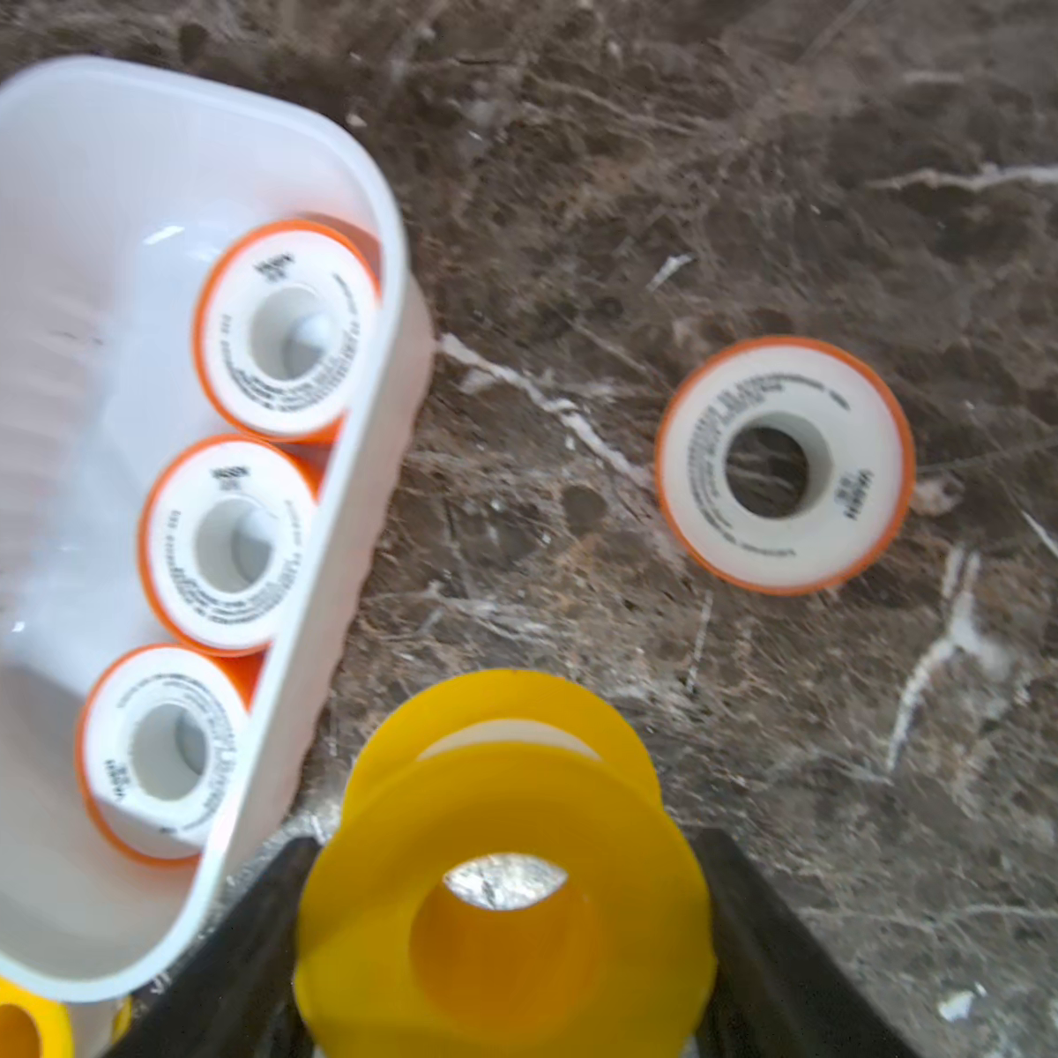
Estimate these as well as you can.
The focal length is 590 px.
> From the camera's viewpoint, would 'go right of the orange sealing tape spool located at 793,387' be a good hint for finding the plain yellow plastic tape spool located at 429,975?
no
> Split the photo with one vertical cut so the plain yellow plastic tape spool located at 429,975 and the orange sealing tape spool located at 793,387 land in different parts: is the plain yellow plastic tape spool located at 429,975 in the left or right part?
left
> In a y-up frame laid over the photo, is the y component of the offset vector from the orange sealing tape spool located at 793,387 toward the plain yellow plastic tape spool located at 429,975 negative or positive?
negative
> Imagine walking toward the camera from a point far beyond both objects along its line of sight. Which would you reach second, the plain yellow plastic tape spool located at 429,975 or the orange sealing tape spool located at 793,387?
the plain yellow plastic tape spool
